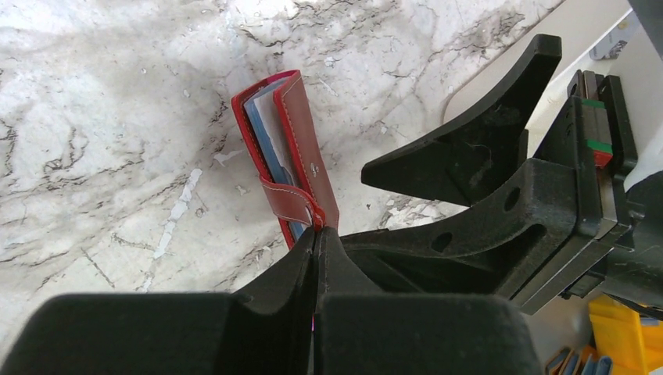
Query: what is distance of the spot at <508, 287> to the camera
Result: 124 millimeters
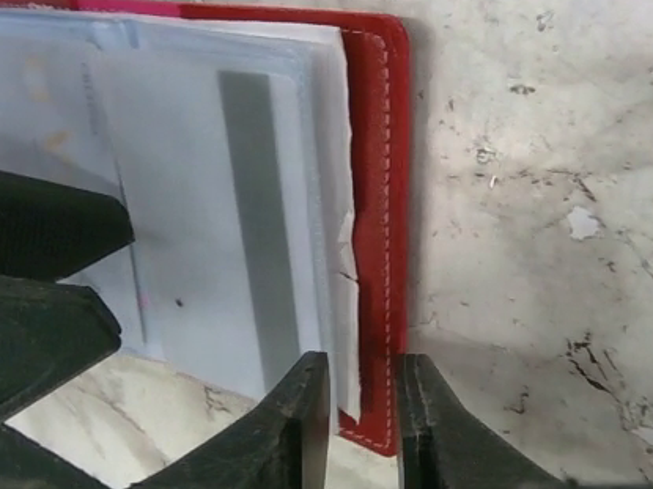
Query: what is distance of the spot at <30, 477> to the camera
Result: 318 millimeters
